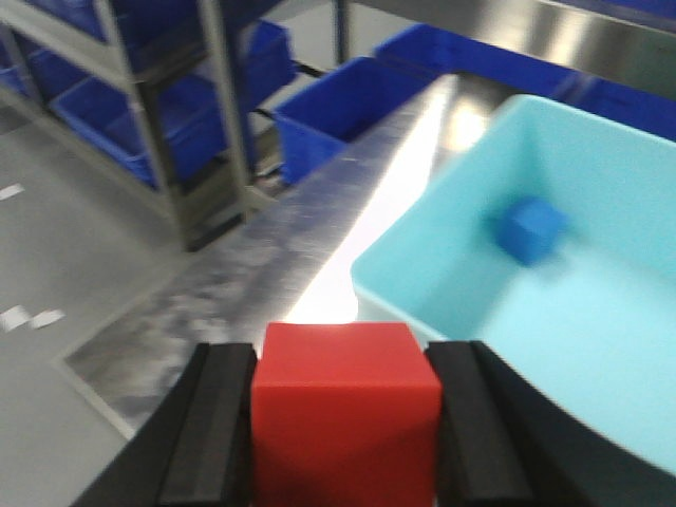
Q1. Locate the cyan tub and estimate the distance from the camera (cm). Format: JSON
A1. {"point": [613, 349], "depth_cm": 36.0}

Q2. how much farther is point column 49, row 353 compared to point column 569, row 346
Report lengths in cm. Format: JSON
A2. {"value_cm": 87.6}

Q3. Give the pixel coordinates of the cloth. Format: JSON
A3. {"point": null}

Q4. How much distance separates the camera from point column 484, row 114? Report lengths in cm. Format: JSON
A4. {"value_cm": 59.6}

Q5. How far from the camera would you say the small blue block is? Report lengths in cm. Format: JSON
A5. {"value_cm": 39.5}

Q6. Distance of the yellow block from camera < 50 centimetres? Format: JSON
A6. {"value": null}

